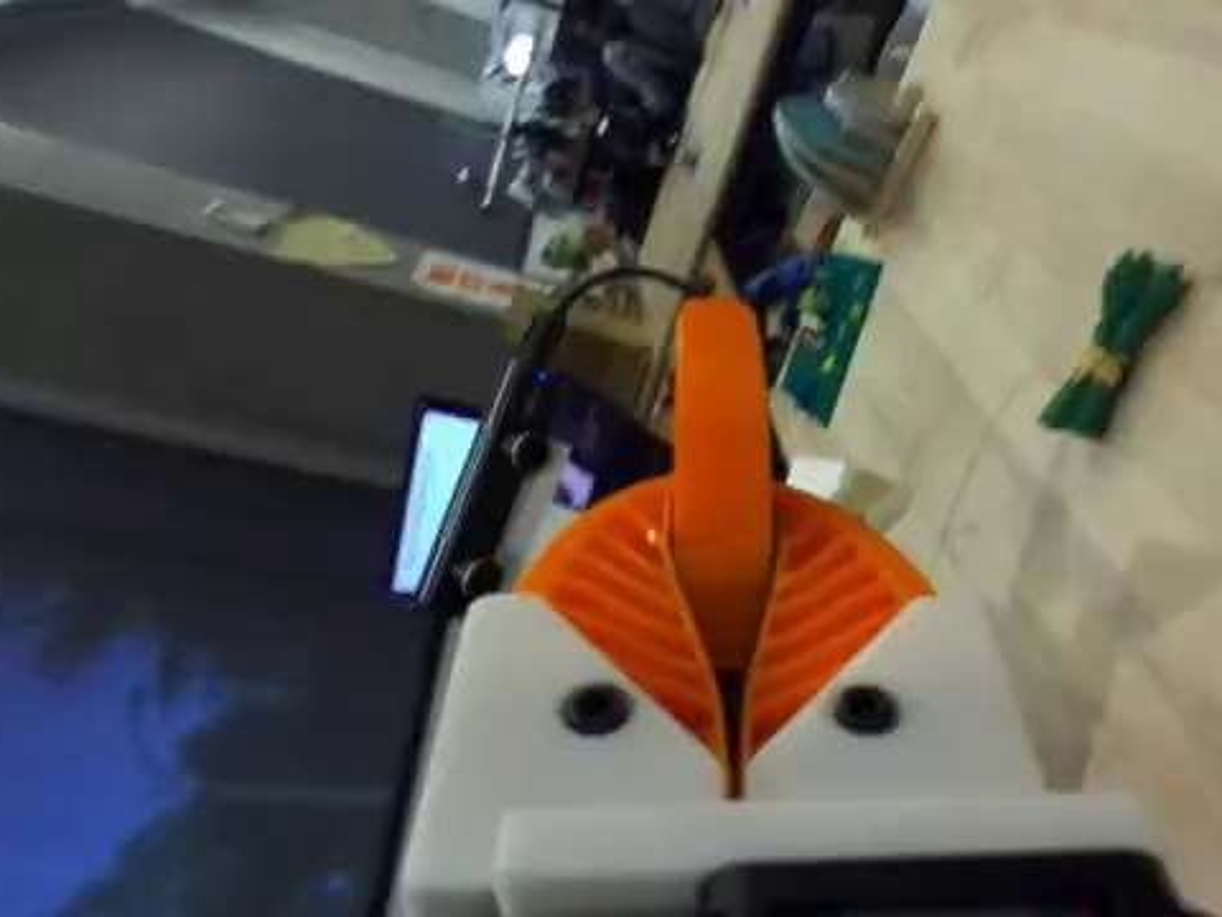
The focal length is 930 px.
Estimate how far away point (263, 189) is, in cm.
359.7
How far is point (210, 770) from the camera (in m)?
2.457
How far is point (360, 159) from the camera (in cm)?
412.4
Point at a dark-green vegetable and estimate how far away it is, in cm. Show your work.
Position in the image: (1116, 334)
Edges: (1072, 431), (1157, 260)
Size in pixels = sqrt((1157 - 1072)^2 + (431 - 260)^2) = 191 px
True size ≈ 9.3 cm
Depth = focal length * true size / size in pixels = 930 * 9.3 / 191 = 45.3 cm
